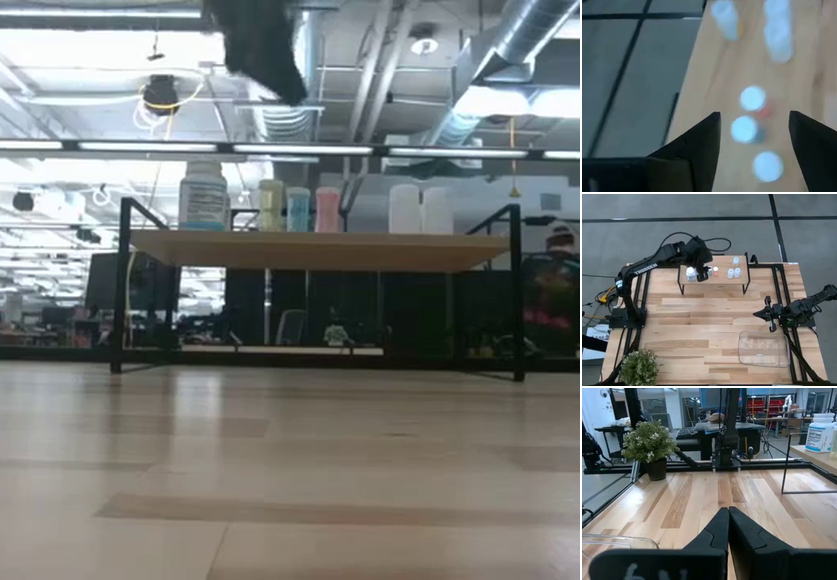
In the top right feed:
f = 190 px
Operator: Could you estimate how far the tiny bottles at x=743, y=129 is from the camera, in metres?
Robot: 0.190 metres.
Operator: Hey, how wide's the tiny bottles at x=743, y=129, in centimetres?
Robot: Looks like 2.8 centimetres.
